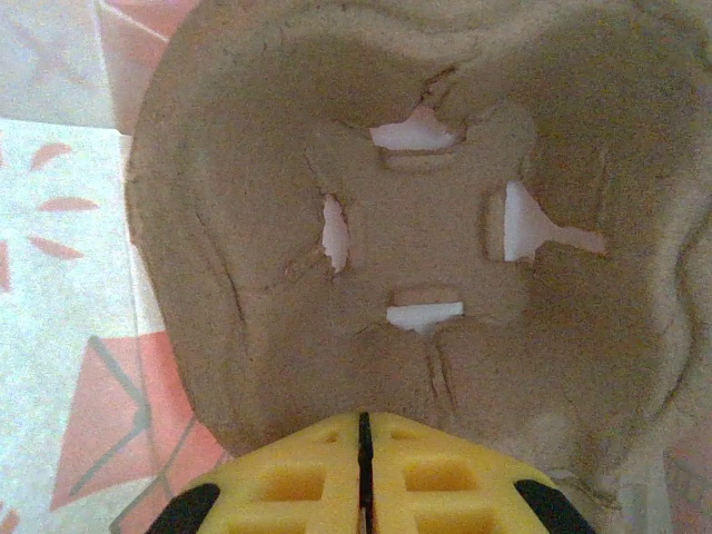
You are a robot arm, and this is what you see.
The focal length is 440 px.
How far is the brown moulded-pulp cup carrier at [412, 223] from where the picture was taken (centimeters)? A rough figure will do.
About 12cm

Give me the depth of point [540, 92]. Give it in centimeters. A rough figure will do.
About 10cm

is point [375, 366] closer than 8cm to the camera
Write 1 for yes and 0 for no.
0

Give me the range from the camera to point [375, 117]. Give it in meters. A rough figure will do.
About 0.11m

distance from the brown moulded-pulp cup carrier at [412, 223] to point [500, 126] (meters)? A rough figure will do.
About 0.03m

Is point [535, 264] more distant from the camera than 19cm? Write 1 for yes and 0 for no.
0

